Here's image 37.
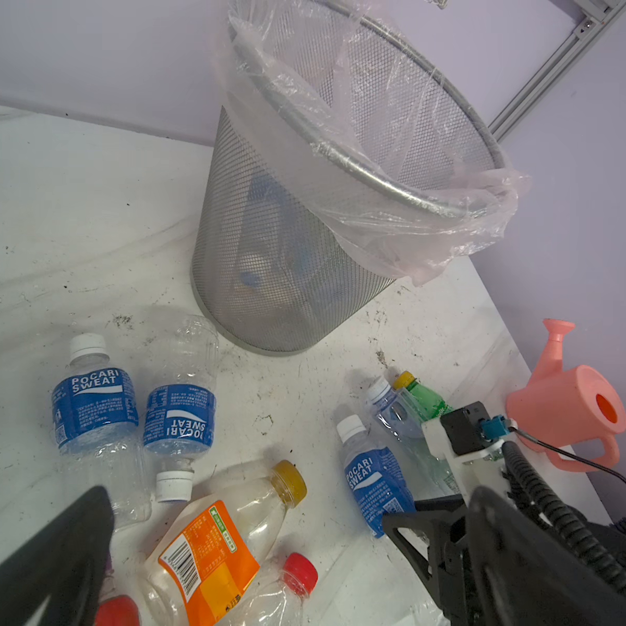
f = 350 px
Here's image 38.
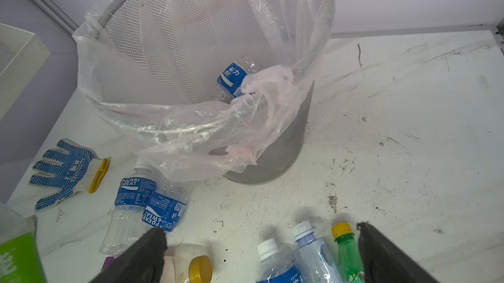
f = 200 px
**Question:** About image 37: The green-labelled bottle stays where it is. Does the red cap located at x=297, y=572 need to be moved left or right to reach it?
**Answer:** Right

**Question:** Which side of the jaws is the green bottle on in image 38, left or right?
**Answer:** Right

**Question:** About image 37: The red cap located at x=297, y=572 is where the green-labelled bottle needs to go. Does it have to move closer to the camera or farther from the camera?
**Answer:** Closer

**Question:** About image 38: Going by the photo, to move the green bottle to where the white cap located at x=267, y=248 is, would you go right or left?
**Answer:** Left

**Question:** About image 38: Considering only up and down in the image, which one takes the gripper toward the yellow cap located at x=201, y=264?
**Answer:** Down

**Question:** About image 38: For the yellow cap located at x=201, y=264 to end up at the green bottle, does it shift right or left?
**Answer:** Right

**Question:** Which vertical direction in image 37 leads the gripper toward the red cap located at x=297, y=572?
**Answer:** Down

